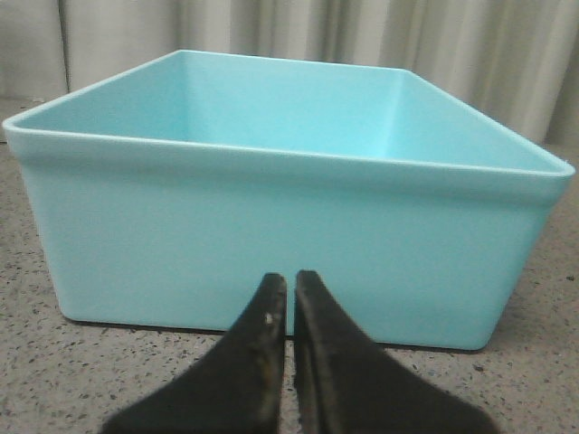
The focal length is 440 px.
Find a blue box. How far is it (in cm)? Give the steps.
Pixel: (280, 217)
Edge pixels: (22, 177), (546, 216)
Apparent size = sqrt((546 - 22)^2 + (216 - 177)^2) = 525 px
Real size: about 22.2 cm
Depth = focal length * real size / apparent size = 440 * 22.2 / 525 = 18.6 cm
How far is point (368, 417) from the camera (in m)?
0.05
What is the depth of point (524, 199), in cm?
18.6
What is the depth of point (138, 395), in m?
0.19
